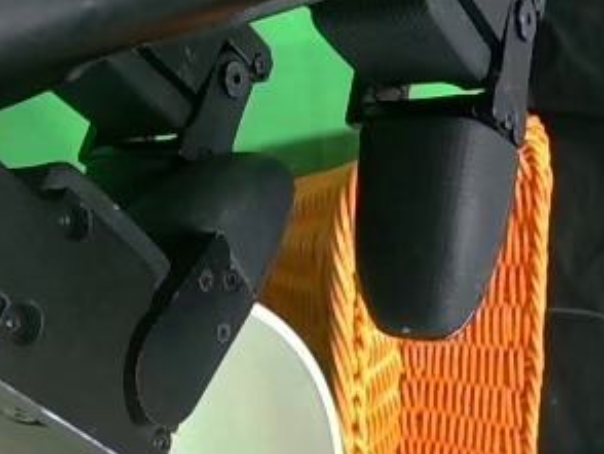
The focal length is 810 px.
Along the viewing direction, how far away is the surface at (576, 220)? In camera coordinates, the surface at (576, 220) has a depth of 37 in.
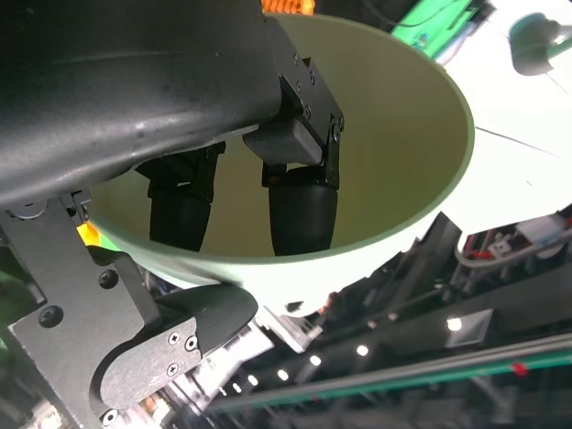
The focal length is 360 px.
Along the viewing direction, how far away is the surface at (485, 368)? In camera coordinates, the surface at (485, 368) has a depth of 126 in.
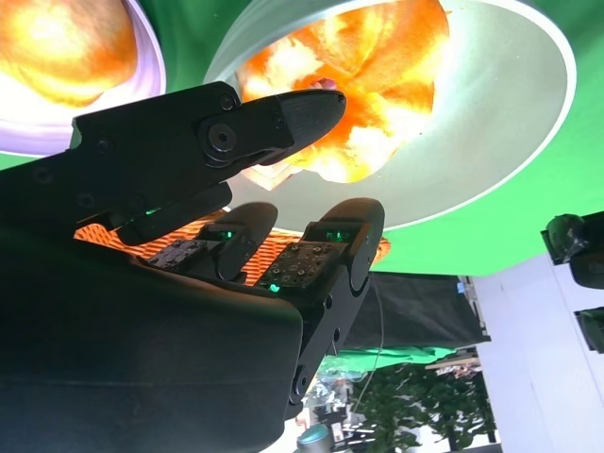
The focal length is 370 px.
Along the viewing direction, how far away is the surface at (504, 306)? In camera coordinates, the surface at (504, 306) has a depth of 90 in.
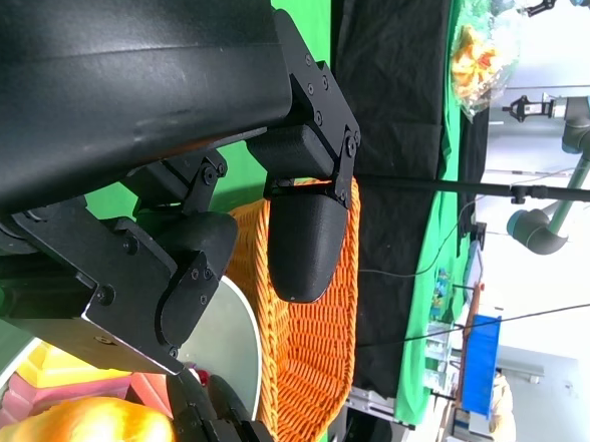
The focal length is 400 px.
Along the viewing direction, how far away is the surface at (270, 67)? In camera coordinates, the surface at (270, 67) has a depth of 3 in.
